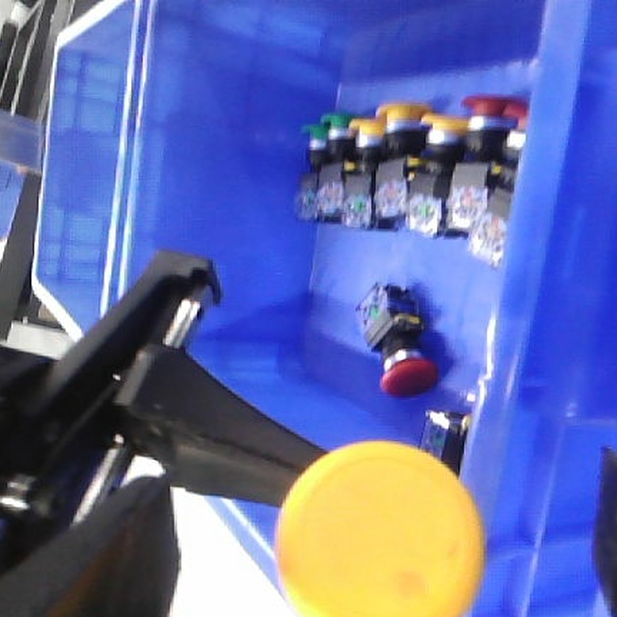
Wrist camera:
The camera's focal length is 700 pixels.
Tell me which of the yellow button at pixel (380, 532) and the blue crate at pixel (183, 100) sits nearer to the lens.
the yellow button
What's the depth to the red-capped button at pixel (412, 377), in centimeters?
46 cm
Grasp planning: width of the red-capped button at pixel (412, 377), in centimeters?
4 cm
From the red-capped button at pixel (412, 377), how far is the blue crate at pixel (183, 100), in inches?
11 in
